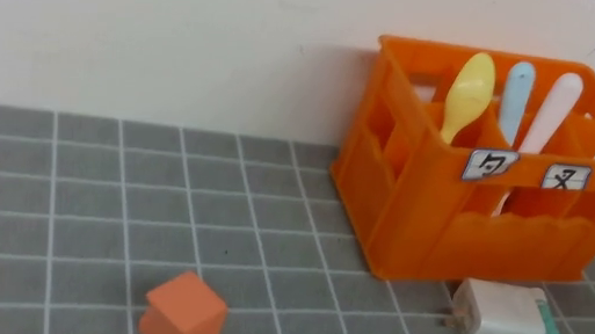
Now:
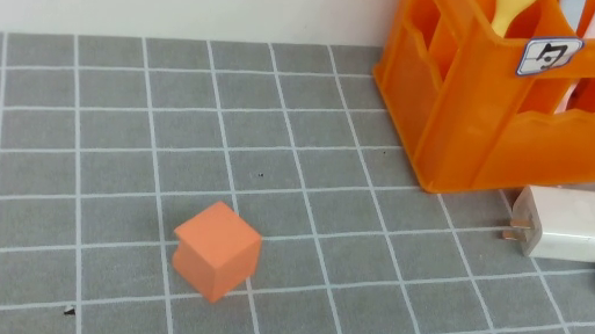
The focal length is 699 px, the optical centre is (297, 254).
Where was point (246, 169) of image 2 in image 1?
[211, 245]
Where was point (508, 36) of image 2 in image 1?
[454, 145]
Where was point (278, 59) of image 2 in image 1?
[245, 149]
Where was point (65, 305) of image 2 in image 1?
out of view
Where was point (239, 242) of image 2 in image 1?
[206, 310]
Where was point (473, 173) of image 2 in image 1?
[419, 263]
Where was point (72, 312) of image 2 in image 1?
out of view
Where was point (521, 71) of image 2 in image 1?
[465, 176]
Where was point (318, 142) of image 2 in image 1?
[279, 225]
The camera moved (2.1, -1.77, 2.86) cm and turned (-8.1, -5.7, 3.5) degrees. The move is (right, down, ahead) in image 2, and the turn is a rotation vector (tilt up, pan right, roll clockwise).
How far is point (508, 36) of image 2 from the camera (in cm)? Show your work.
In image 1: (454, 145)
Lens distortion: small
With the camera's turn undone = (454, 145) rotated by (8.1, 5.7, -3.5) degrees = (525, 24)
Disparity in x = 525 - 508 = 17 px
Pixels from centre = 525 - 297 = 228 px
Depth = (focal length × move right - pixels from centre × move ahead) / disparity = (699 × 2.1 - 228 × 2.86) / 17 = (1467.9 - 652.08) / 17 = 815.82 / 17 = 48.0 cm
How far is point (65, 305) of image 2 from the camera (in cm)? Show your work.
In image 1: out of view, so can't triangulate
Depth by eye ≈ 39.2 cm
